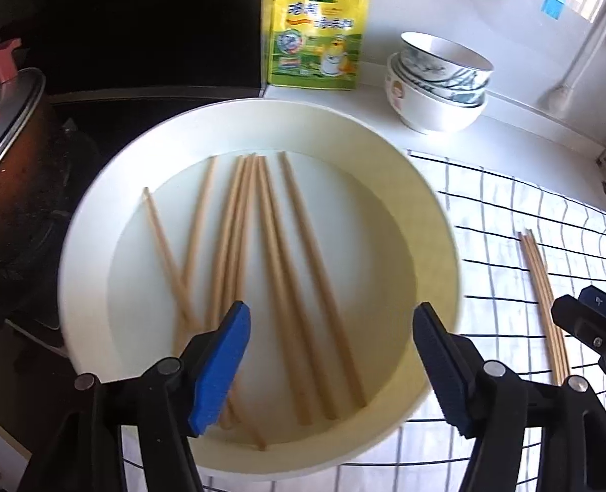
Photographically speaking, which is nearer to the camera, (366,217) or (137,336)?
(137,336)

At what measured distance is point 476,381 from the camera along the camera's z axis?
0.222ft

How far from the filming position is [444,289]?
0.20 m

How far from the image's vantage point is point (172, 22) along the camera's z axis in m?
0.29

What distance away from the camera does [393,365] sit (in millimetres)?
212

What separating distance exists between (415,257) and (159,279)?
21.5cm

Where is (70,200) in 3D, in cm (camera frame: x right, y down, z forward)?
(-22.3, -3.8, 23.0)

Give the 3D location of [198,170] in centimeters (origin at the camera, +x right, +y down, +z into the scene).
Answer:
(-10.4, -7.2, 28.5)

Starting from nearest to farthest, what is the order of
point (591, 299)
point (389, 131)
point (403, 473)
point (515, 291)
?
1. point (591, 299)
2. point (403, 473)
3. point (515, 291)
4. point (389, 131)

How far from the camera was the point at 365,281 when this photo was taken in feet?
0.80

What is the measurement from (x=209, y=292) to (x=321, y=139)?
17.0 cm

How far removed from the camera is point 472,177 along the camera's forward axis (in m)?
0.32

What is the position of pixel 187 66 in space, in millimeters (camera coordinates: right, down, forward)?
(-164, -241, 350)

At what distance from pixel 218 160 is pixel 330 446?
0.26m

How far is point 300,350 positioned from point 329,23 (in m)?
0.39

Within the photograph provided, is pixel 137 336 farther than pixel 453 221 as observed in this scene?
No

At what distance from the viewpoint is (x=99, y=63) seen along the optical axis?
33.9 cm

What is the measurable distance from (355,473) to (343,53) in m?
0.47

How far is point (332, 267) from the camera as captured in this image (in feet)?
0.81

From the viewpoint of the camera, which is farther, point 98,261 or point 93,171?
point 93,171

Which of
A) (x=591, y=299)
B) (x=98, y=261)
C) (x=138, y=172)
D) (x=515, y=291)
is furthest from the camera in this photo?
(x=515, y=291)

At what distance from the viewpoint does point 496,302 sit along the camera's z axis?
0.26m

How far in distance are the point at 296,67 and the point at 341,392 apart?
0.40 metres
